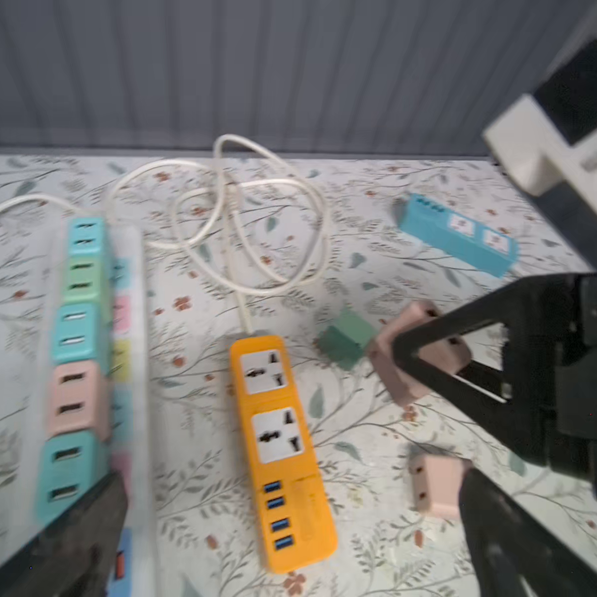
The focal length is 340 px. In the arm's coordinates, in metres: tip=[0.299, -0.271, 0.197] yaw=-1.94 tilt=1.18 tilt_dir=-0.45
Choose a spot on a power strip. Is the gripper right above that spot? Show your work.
Power strip: at (299, 538)
Going straight down, the gripper lands at: (237, 552)
Offset right in the picture: about 0.037 m
Offset up in the picture: about 0.006 m
Picture right, in the arm's axes = (cos(yaw), sin(yaw)) = (cos(-1.94), sin(-1.94)) = (-0.361, -0.933)
Picture up, in the arm's axes = (-sin(yaw), cos(yaw)) = (0.933, -0.361)
Move = offset right * picture right + offset up * picture up = 0.037 * (-0.361, -0.933) + 0.006 * (0.933, -0.361) = (-0.008, -0.037) m
New position = tip + move = (0.299, -0.271) + (-0.008, -0.037) = (0.291, -0.308) m
Distance to move = sqrt((-0.008)^2 + (-0.037)^2) = 0.038 m
Lined up (within 0.02 m)? 0.038 >= 0.02, so no
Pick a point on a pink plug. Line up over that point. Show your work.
Pink plug: at (448, 353)
Going straight down, the gripper lands at: (237, 552)
Offset right in the picture: about 0.087 m
Offset up in the picture: about 0.067 m
Picture right, in the arm's axes = (cos(yaw), sin(yaw)) = (cos(-1.94), sin(-1.94)) = (-0.361, -0.933)
Picture up, in the arm's axes = (-sin(yaw), cos(yaw)) = (0.933, -0.361)
Move = offset right * picture right + offset up * picture up = 0.087 * (-0.361, -0.933) + 0.067 * (0.933, -0.361) = (0.031, -0.105) m
New position = tip + move = (0.299, -0.271) + (0.031, -0.105) = (0.330, -0.376) m
Distance to move = sqrt(0.031^2 + (-0.105)^2) = 0.109 m
Lined up to begin with (within 0.02 m)? 0.109 >= 0.02, so no
